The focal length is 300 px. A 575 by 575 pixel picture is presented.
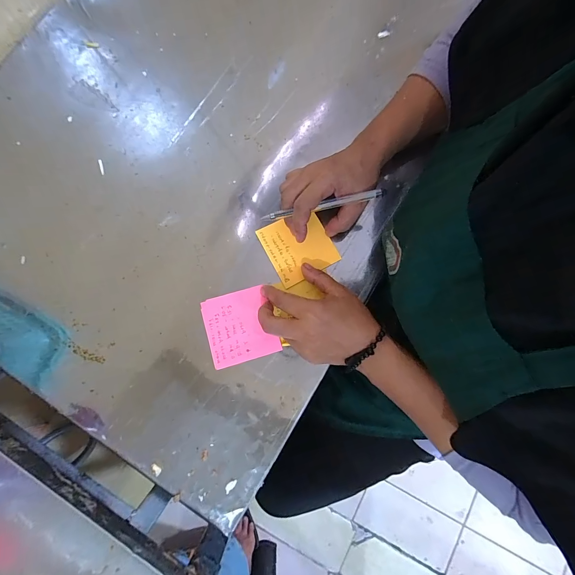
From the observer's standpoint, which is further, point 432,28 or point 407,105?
point 432,28

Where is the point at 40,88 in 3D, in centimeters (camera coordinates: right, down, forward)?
(-34.2, -27.5, 41.1)

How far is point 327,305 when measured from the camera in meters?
0.294

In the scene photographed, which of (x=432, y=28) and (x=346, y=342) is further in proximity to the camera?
(x=432, y=28)

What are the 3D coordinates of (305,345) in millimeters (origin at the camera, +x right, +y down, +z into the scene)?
(18, 58, 299)

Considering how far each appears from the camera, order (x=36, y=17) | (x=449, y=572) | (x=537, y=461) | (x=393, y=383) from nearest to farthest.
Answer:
(x=537, y=461) < (x=393, y=383) < (x=36, y=17) < (x=449, y=572)

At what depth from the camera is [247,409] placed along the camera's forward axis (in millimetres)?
325

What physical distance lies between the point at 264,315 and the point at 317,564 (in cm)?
101.7

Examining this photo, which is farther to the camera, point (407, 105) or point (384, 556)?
point (384, 556)

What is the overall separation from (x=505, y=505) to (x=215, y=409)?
0.965 ft

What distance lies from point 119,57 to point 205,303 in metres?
0.384

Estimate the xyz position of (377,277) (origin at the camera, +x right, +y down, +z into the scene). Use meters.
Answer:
(0.105, -0.012, 0.349)

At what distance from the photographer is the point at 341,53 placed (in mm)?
399

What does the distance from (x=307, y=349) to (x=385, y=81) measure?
36.3 cm

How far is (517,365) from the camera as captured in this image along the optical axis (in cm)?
20.5

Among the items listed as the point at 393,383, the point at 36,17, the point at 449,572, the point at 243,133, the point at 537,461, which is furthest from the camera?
the point at 449,572

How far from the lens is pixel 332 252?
0.351 metres

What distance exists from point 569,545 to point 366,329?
203 mm

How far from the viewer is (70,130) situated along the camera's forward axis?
39.7cm

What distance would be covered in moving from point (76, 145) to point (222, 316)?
304 mm

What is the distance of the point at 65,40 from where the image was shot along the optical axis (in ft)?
1.401

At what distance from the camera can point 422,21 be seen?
40.6 centimetres

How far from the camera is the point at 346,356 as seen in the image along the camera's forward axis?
1.007 ft
